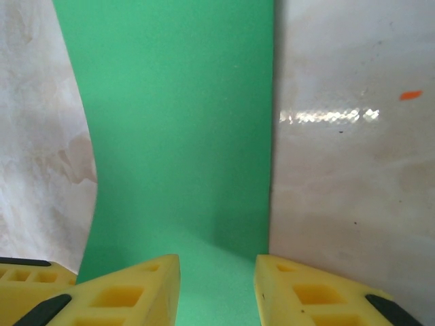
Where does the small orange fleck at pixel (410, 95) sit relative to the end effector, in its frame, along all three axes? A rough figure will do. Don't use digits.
Right by four centimetres, up by six centimetres, back by one centimetre.
